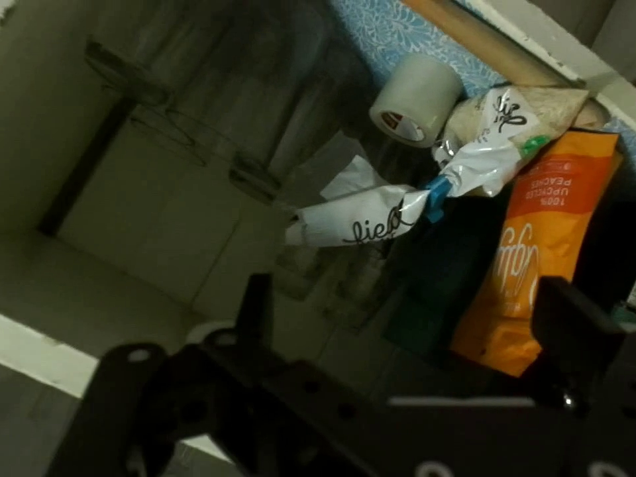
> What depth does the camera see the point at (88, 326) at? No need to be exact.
0.29 m
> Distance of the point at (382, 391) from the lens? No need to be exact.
0.62 m
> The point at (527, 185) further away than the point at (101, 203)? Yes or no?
no
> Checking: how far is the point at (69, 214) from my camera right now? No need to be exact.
0.53 m
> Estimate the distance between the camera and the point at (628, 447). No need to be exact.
0.07 m
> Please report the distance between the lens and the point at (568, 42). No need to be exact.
0.30 m
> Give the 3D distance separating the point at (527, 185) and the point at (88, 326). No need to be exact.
0.33 m
